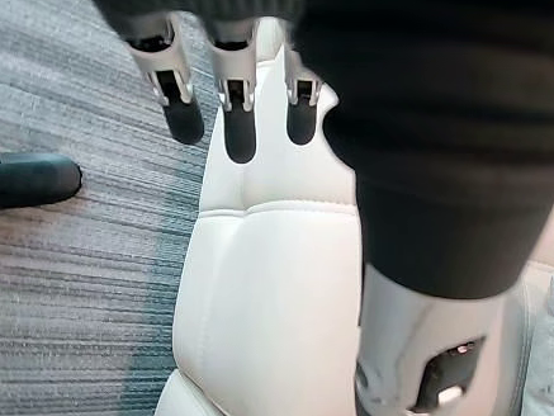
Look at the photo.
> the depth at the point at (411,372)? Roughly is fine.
7 cm
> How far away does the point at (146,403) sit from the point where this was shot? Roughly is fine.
59 cm
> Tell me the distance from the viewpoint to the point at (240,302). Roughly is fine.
36 cm
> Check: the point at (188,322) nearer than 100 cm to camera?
Yes
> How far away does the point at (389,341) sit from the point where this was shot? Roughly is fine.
7 cm
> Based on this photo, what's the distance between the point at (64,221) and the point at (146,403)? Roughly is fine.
30 cm
